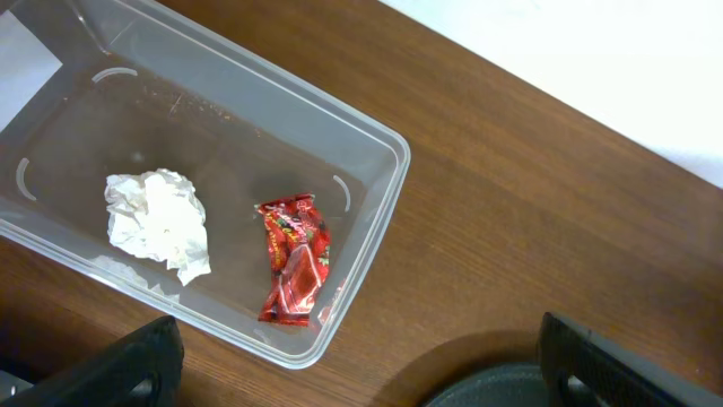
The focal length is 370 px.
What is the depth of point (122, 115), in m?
0.34
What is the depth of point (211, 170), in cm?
34.9
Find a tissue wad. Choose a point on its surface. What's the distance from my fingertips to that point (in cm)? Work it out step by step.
Where the fingertips would meet: at (359, 334), depth: about 9.5 cm
Tissue wad: at (159, 221), depth: about 28.7 cm
Ahead = object depth - fingertip depth = 28.7 - 9.5 = 19.2 cm
Right of the fingertips: about -15.9 cm
Down from the fingertips: about -2.1 cm
Straight-line distance = sqrt(ahead^2 + right^2 + down^2) = sqrt(19.2^2 + (-15.9)^2 + (-2.1)^2) = 25.0 cm
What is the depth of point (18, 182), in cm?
31.0
